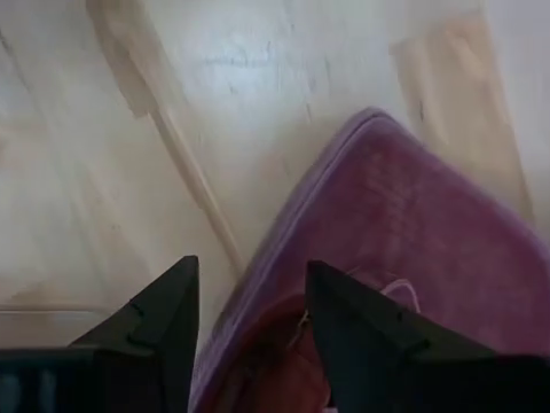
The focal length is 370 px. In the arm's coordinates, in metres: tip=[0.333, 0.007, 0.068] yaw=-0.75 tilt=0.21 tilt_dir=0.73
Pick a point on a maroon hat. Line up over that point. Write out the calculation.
Maroon hat: at (405, 218)
Going straight down, the gripper lands at: (242, 227)
Error right in the image ~ 0.081 m
Error up in the image ~ 0.003 m
Image right, in the arm's axes = (cos(yaw), sin(yaw)) = (cos(-0.75), sin(-0.75)) = (0.732, -0.682)
Image up, in the arm's axes = (-sin(yaw), cos(yaw)) = (0.682, 0.732)
Move = error right * image right + error up * image up = 0.081 * (0.732, -0.682) + 0.003 * (0.682, 0.732) = (0.061, -0.053) m
New position = tip + move = (0.333, 0.007) + (0.061, -0.053) = (0.394, -0.046) m
Distance to move = sqrt(0.061**2 + (-0.053)**2) = 0.081 m
Lined up before the move (within 0.02 m)? 0.081 >= 0.02, so no
